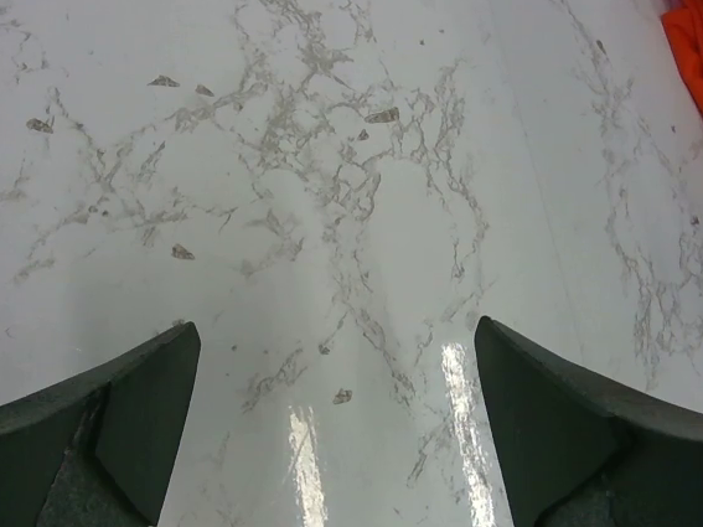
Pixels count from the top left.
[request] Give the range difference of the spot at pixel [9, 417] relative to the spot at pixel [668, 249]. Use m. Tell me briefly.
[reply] My estimate is -0.299 m.
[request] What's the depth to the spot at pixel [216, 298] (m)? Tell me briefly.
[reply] The spot at pixel [216, 298] sits about 0.228 m away.
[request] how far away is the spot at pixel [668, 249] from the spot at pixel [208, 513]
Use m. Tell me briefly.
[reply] I get 0.368 m.
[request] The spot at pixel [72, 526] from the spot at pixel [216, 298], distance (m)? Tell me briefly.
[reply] Approximately 0.154 m.
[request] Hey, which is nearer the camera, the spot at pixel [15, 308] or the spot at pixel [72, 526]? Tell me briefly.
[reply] The closer one is the spot at pixel [72, 526].
